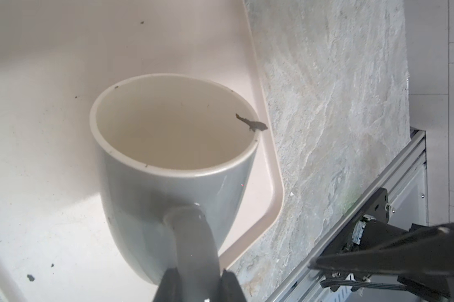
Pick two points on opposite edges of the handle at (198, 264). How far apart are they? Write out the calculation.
Real span: about 1.3 cm
Edge pixels: (177, 268), (218, 261)
Apparent span = sqrt((218 - 177)^2 + (268 - 261)^2) = 42 px
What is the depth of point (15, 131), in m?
0.184
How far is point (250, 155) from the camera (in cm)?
11.7
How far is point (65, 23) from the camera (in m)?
0.195
